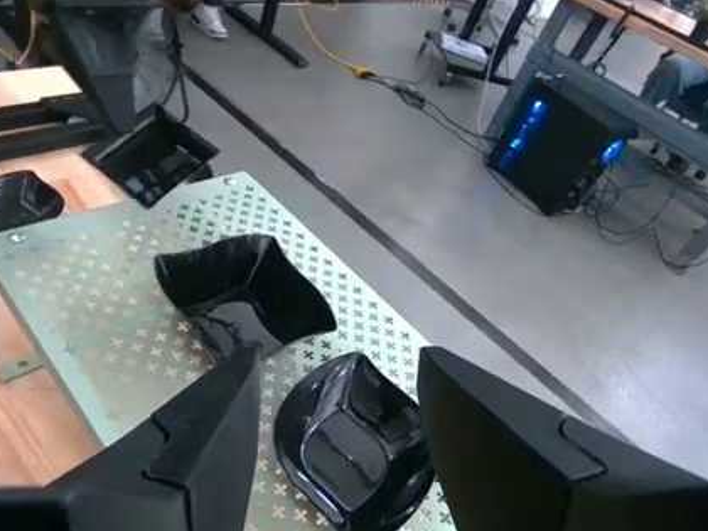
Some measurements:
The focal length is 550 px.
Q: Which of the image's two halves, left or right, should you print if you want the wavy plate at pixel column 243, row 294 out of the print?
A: Right
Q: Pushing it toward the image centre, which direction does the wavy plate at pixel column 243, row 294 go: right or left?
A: Right
